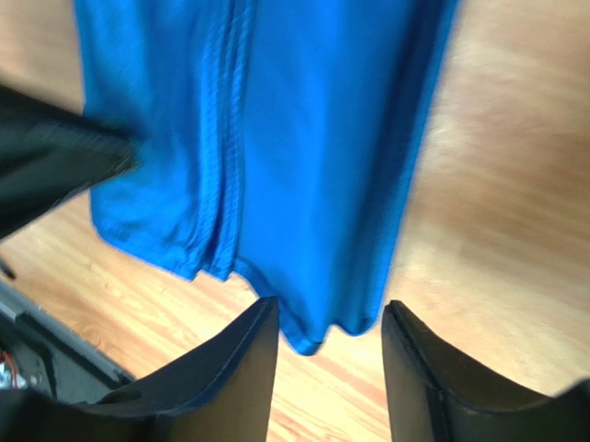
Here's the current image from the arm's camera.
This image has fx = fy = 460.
<question>Is the blue cloth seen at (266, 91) inside 6 centimetres of the manipulator's finger tips?</question>
<answer>no</answer>
